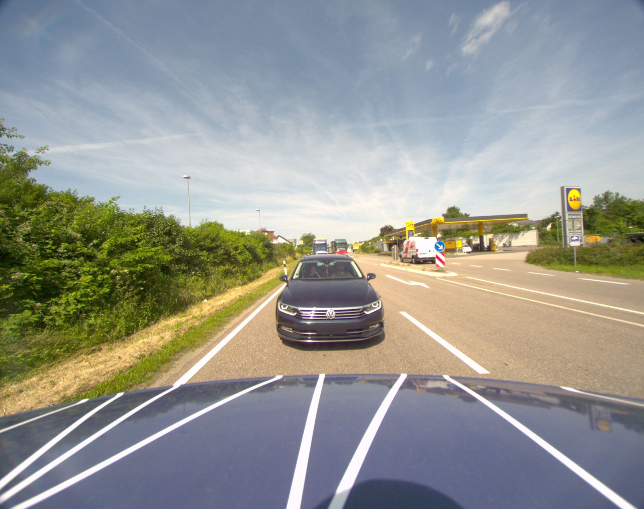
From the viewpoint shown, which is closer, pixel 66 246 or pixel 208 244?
pixel 66 246

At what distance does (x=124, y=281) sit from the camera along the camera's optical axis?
666cm

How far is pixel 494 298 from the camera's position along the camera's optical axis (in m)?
7.51

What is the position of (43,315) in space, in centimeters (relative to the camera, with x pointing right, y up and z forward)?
(-623, -135, 542)

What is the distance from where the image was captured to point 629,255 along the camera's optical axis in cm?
1278

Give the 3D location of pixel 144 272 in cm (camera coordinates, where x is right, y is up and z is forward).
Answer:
(-517, -51, 705)

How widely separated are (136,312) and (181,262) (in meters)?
4.04

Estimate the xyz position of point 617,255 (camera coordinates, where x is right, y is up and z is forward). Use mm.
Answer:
(16208, -21, 13214)

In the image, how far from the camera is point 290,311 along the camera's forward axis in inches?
144

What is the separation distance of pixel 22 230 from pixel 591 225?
86.8 metres

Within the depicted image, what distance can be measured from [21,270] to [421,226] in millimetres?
44655

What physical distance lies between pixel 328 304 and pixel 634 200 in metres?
93.9

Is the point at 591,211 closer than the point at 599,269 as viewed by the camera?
No

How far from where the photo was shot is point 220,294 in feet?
38.0

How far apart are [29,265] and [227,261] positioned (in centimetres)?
990

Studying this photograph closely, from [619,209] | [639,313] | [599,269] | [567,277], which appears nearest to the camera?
[639,313]

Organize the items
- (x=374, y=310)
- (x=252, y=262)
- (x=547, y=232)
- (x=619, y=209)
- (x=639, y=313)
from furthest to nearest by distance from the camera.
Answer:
(x=619, y=209), (x=547, y=232), (x=252, y=262), (x=639, y=313), (x=374, y=310)

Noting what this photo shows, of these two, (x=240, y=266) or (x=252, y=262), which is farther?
(x=252, y=262)

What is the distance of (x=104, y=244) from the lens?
23.0 feet

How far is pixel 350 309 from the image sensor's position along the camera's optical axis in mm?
3679

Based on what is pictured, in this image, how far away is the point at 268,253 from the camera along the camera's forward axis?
83.0ft

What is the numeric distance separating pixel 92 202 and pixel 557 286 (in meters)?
17.8

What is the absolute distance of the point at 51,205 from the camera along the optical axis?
7398mm
